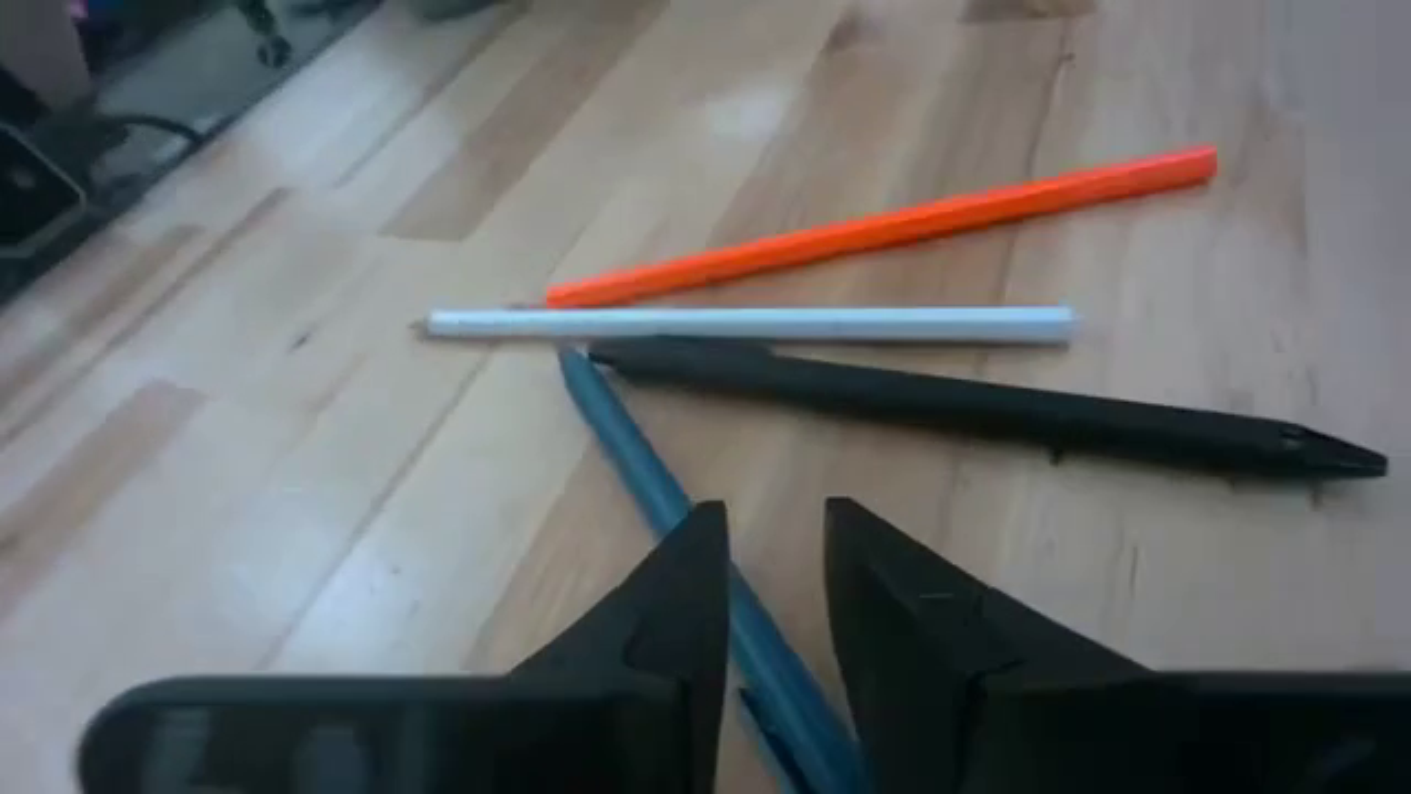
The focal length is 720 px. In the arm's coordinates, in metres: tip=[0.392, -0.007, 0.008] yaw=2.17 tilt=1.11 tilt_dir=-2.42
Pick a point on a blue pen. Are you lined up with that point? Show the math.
Blue pen: at (642, 470)
Spot straight below the gripper: (799, 595)
Gap right in the image ≈ -0.029 m
Gap up in the image ≈ 0.028 m
Image right, in the arm's axes = (cos(yaw), sin(yaw)) = (cos(2.17), sin(2.17)) = (-0.564, 0.826)
Image up, in the arm's axes = (-sin(yaw), cos(yaw)) = (-0.826, -0.564)
Move = gap right · image right + gap up · image up = -0.029 · (-0.564, 0.826) + 0.028 · (-0.826, -0.564) = (-0.007, -0.040) m
New position = tip + move = (0.392, -0.007) + (-0.007, -0.040) = (0.385, -0.047) m
Distance to move = √((-0.007)² + (-0.040)²) = 0.041 m
Lined up (within 0.02 m)? 0.041 ≥ 0.02, so no
